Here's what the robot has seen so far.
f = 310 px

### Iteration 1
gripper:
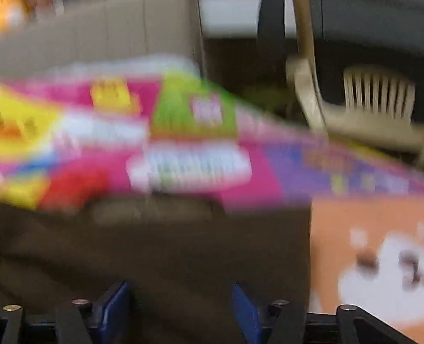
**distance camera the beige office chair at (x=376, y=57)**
666 mm.

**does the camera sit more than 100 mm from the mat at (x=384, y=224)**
Yes.

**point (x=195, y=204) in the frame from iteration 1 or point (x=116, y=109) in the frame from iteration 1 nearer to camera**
Point (x=195, y=204) in the frame from iteration 1.


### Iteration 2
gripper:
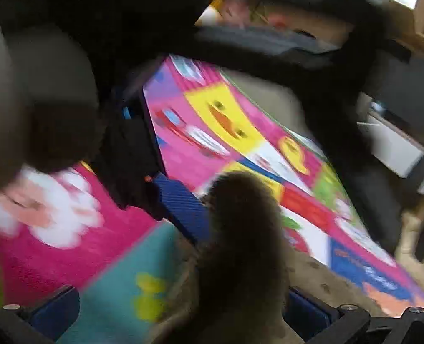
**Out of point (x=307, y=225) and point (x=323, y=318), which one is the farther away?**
Point (x=307, y=225).

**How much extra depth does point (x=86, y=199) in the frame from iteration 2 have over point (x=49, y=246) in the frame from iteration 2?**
74 mm.

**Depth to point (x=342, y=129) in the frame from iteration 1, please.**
725 mm.

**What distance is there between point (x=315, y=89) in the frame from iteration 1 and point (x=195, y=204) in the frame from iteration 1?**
602 mm.

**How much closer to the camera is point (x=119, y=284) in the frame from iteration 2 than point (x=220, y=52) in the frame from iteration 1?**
1056 mm.

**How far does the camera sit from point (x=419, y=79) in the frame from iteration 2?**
1386 mm.

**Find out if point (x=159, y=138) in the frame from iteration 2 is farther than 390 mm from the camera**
Yes.

